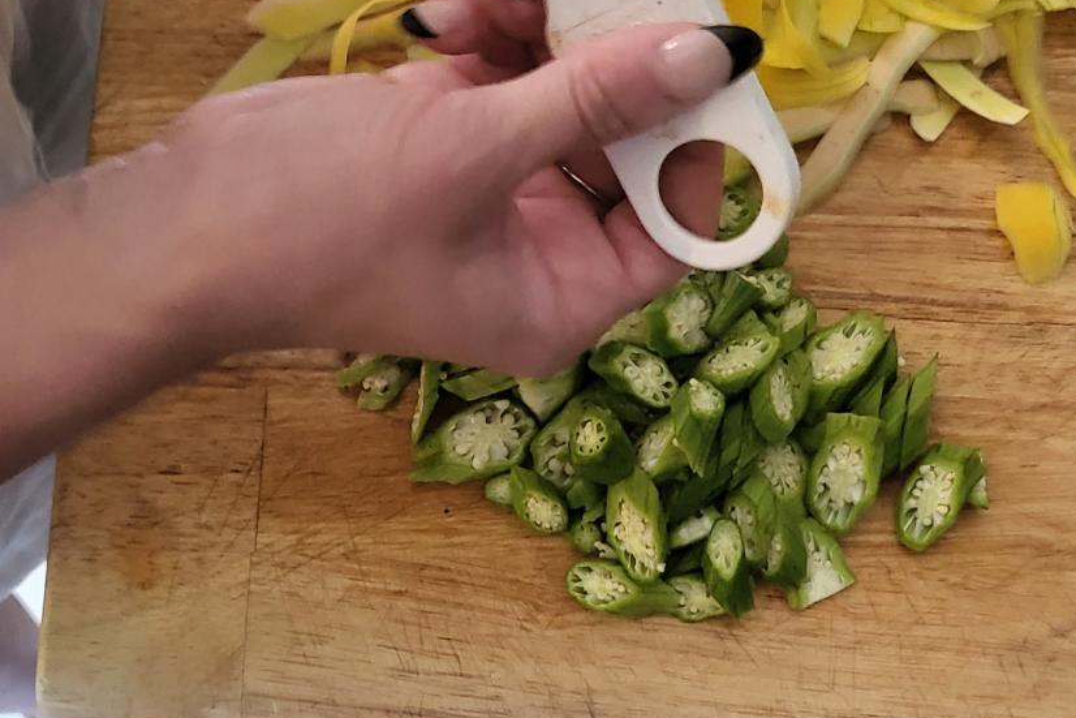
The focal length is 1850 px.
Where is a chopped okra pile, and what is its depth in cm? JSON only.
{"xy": [698, 445], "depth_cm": 52.9}
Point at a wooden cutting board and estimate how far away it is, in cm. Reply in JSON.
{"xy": [478, 605], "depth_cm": 53.7}
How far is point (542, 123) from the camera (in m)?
0.445
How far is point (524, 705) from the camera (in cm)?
53.0
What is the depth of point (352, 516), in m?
0.544
